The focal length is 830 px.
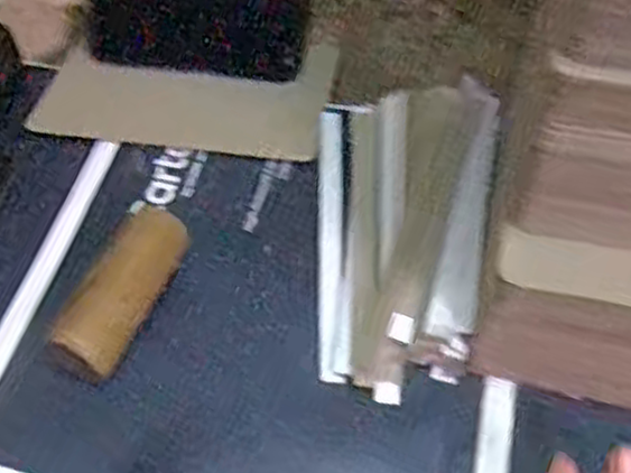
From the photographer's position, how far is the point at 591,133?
0.375 m

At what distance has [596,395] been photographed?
17.94 inches

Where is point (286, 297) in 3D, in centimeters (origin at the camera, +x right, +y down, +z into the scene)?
(-1.8, 3.7, 50.4)

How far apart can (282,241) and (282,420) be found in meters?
0.122

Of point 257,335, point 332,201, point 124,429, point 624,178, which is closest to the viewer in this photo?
point 624,178

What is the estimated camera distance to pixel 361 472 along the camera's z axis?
0.442 metres

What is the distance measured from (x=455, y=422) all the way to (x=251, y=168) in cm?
21.8

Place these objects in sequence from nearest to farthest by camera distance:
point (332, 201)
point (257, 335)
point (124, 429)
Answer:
point (124, 429)
point (257, 335)
point (332, 201)

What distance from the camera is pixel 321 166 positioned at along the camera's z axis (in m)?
0.569

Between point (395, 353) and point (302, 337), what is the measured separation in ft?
0.181

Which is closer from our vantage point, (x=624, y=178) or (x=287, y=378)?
(x=624, y=178)

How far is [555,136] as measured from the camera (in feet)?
1.239

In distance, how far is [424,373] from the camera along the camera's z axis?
47.3 centimetres

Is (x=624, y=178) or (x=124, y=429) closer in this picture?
(x=624, y=178)

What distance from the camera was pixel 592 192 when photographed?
38.8 cm

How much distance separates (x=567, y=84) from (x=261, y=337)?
0.731 feet

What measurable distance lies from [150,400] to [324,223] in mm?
160

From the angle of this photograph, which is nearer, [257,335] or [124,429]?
[124,429]

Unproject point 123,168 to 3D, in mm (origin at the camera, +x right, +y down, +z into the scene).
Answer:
(-132, -47, 562)

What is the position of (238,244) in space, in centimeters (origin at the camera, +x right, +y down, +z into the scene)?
(-4.9, 0.5, 52.6)

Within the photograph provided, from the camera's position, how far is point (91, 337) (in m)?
0.462

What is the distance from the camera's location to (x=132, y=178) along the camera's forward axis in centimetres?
55.7

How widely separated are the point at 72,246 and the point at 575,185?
306mm
